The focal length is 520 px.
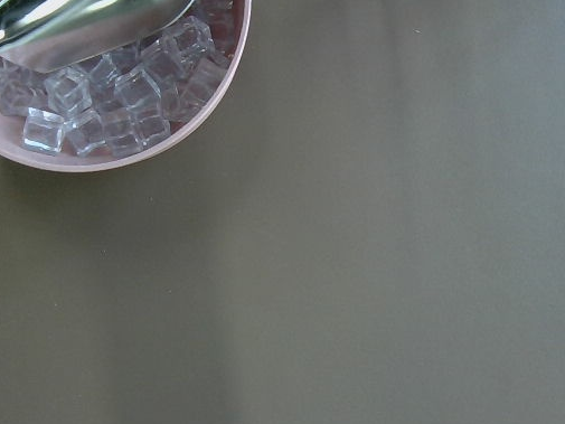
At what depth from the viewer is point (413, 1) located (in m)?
0.387

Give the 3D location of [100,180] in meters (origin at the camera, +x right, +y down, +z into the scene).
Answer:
(-0.137, -0.024, 0.388)

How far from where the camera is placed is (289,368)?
38.3 cm

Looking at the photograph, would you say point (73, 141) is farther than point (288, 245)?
No

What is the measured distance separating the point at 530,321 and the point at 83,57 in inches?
14.03

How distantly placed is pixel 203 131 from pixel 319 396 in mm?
215

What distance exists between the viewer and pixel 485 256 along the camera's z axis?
1.253 feet

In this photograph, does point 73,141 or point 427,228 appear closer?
point 73,141

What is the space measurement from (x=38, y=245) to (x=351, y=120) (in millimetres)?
253

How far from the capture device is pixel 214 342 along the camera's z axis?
384 mm

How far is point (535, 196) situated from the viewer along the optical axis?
0.382m

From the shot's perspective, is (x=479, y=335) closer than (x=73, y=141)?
No

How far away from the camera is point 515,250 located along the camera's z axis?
38.2 centimetres

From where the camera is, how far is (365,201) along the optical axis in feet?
1.261

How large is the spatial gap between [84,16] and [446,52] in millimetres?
253

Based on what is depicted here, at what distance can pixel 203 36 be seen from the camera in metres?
0.325

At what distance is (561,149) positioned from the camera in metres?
0.383

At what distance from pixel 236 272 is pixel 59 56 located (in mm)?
187

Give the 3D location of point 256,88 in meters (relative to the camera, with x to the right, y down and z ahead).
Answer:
(-0.019, -0.093, 0.388)

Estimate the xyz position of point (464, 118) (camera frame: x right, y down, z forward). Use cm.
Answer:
(13.5, -7.0, 38.4)

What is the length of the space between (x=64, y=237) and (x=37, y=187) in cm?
4.3
